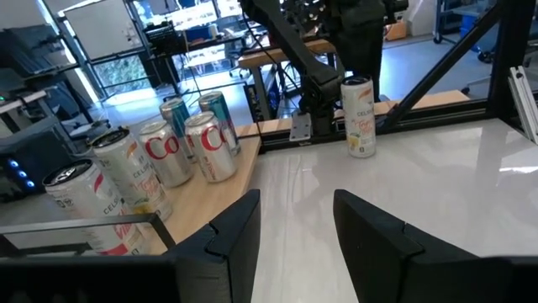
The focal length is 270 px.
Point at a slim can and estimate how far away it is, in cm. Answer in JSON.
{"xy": [357, 85], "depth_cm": 47.6}
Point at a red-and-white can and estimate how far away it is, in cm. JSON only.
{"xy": [160, 141], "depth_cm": 48.3}
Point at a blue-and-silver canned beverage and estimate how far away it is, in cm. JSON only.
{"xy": [212, 102], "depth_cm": 52.2}
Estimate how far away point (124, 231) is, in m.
0.354
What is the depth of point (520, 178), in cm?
39.8
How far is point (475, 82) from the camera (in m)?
2.219
